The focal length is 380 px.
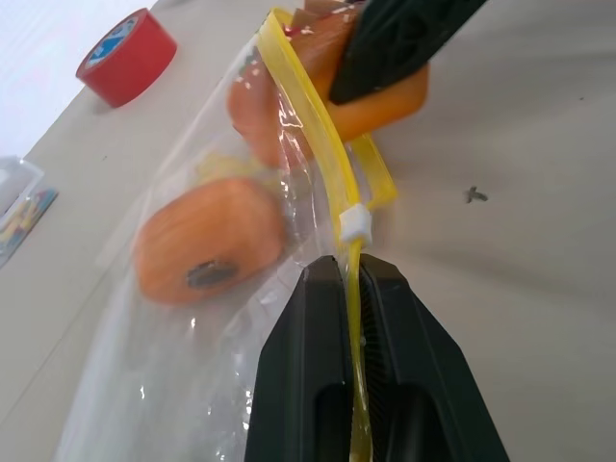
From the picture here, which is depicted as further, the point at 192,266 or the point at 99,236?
the point at 99,236

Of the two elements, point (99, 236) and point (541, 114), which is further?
point (99, 236)

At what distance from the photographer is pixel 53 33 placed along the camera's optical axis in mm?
543

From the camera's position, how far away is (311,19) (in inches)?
4.72

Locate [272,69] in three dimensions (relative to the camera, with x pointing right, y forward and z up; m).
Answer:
(-0.011, 0.119, 0.052)

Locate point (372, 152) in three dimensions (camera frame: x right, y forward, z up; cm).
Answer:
(2.7, 15.9, 3.4)

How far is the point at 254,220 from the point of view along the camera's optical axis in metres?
0.152

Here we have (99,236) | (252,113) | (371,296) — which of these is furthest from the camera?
(99,236)

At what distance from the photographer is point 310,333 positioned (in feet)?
0.218

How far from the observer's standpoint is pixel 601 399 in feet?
0.294

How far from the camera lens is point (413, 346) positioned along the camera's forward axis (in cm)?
6.5

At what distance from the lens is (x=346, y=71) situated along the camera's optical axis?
0.116 meters

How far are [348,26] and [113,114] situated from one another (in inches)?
15.76

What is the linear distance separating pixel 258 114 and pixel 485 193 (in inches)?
3.29

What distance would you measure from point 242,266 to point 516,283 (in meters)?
0.100

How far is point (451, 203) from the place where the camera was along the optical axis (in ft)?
0.456

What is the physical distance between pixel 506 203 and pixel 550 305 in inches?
1.49

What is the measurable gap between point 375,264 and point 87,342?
0.639 feet

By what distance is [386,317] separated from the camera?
69 millimetres

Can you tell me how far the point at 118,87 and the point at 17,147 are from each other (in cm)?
23.2

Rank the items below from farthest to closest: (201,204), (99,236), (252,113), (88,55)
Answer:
(88,55)
(99,236)
(201,204)
(252,113)

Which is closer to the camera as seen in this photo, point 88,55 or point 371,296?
point 371,296

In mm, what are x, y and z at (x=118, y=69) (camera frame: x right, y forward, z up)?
(-201, 400, 176)
